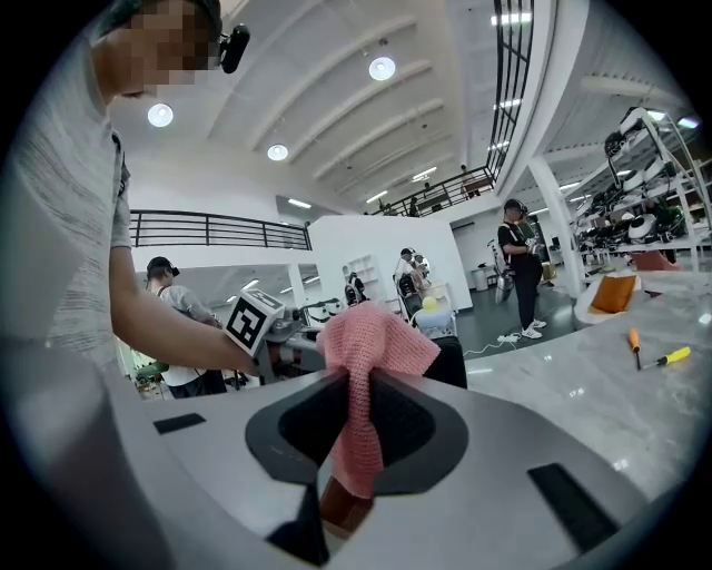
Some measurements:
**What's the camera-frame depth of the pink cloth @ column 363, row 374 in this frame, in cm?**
about 9.3 centimeters

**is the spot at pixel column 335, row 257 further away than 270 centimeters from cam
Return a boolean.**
true

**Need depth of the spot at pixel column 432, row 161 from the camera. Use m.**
about 6.374 meters

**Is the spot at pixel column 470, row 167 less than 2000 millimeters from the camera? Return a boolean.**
false

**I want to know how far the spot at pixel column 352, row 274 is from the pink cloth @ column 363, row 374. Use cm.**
about 365.1 centimeters

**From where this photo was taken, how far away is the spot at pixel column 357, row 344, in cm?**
about 9.7 centimeters

